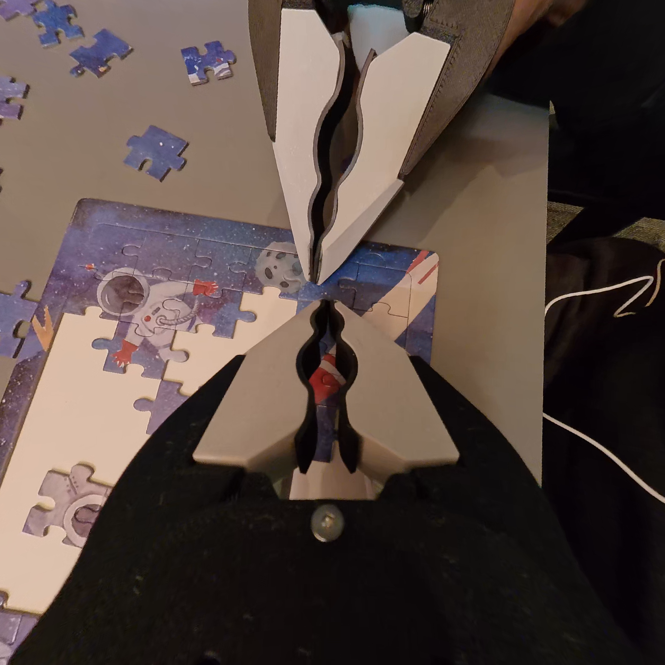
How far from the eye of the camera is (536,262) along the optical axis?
166 mm

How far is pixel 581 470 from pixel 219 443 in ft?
0.684

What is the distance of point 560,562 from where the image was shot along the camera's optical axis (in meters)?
0.049

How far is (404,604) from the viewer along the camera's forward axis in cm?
4.1

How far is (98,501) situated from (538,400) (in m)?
0.228

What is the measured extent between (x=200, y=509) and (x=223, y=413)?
0.079ft

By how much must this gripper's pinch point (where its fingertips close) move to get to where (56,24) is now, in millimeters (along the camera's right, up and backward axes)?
(-188, 195, -37)

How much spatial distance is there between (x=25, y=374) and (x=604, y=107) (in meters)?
0.362

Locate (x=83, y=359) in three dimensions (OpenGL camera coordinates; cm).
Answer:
(-13.2, -1.4, -14.8)

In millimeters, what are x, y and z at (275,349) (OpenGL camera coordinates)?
(-20, -6, -99)

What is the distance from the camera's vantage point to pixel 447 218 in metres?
0.170

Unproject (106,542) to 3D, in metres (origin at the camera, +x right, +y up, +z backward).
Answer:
(-0.041, -0.038, -0.051)

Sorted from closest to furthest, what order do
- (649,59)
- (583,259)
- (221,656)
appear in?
(221,656), (649,59), (583,259)

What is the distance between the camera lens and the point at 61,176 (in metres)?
0.169

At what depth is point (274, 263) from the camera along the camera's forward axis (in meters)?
0.161

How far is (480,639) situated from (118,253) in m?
0.207

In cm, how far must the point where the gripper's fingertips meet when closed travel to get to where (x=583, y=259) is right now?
26.2

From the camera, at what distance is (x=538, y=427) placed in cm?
14.7

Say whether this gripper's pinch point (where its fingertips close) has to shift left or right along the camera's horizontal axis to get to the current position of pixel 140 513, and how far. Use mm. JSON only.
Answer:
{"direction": "left", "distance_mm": 38}

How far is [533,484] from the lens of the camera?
0.197ft

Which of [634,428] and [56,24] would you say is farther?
[56,24]

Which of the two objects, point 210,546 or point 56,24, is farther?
point 56,24

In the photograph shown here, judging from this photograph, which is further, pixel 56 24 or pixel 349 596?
pixel 56 24

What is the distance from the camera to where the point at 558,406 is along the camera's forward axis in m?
0.194

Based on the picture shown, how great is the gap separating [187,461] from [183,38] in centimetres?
27.5

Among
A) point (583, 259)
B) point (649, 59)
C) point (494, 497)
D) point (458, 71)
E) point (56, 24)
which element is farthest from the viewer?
point (583, 259)

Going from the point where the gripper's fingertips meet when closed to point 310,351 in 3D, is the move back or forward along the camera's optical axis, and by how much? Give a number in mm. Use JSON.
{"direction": "back", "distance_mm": 51}
